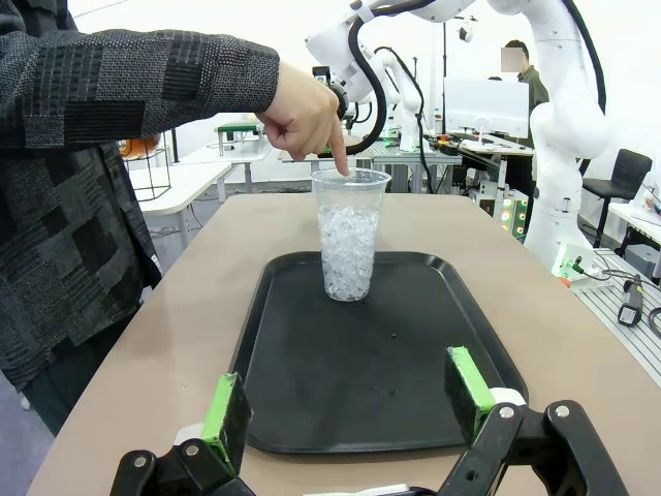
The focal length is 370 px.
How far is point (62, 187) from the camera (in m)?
0.355
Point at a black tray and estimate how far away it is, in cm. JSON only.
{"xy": [343, 377], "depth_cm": 33.6}
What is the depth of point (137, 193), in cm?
95.8
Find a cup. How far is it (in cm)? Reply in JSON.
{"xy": [349, 200], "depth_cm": 39.0}
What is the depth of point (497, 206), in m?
2.537
